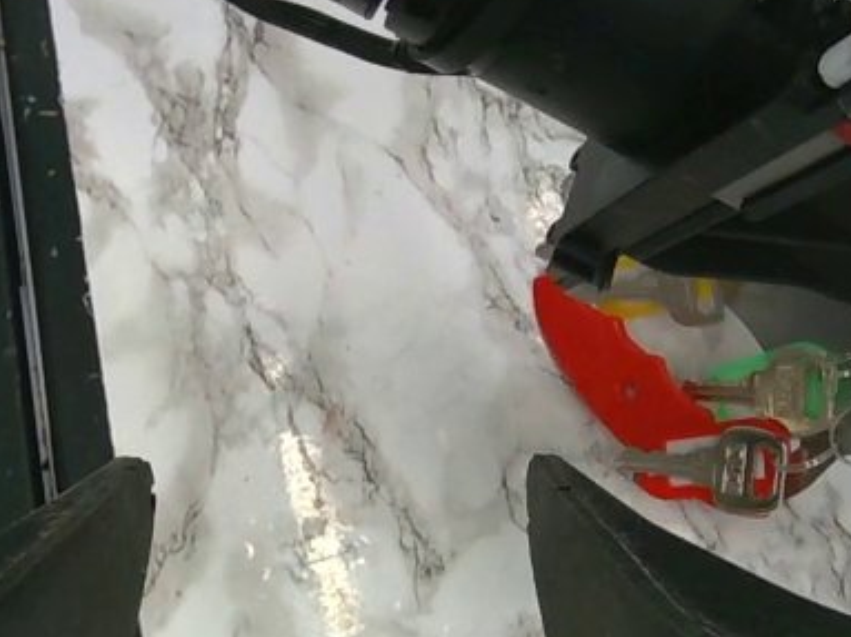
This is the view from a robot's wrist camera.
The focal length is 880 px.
Which way should the camera pan to bring the silver key at [776, 391] to the centre of the view, left or right?
right
If the robot shifts sideways to the camera's left, does it go away from or toward the silver key at [776, 391]?
away from
